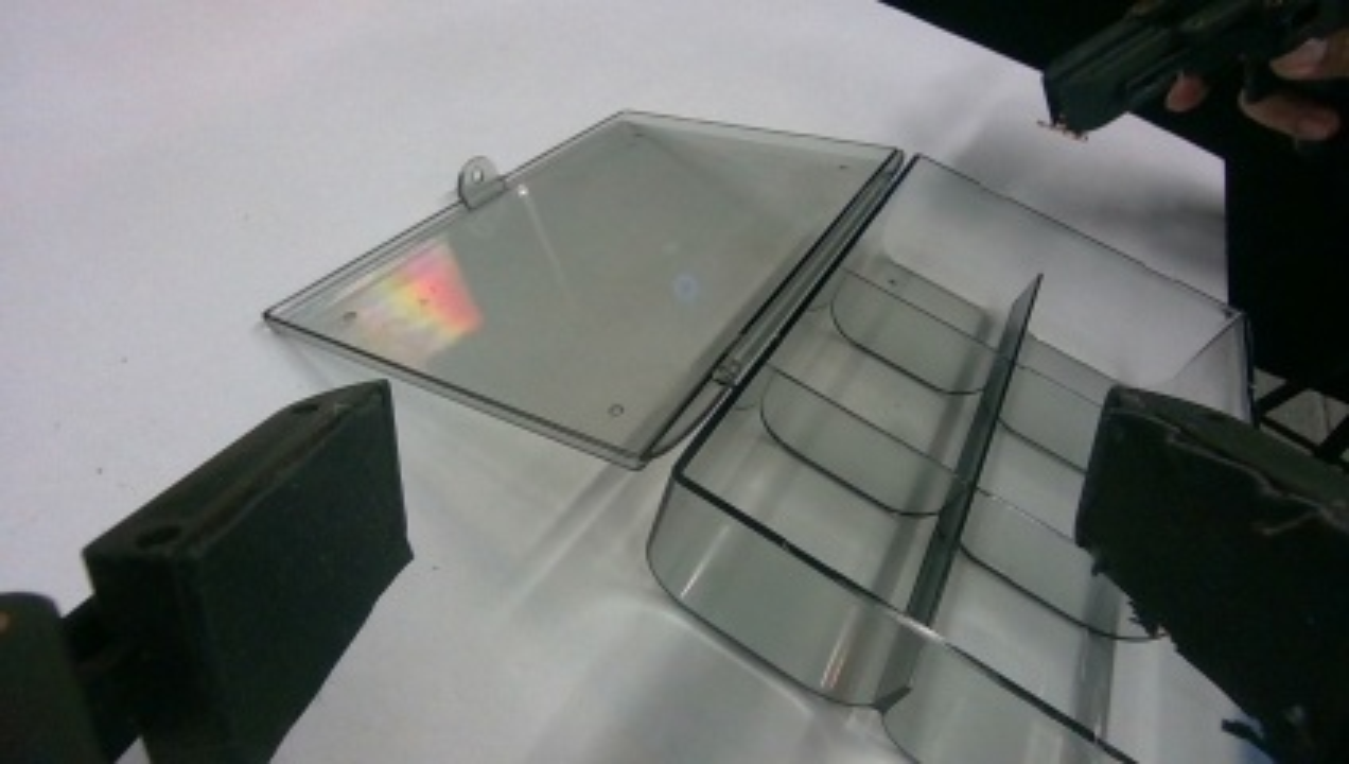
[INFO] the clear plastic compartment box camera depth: 0.23 meters
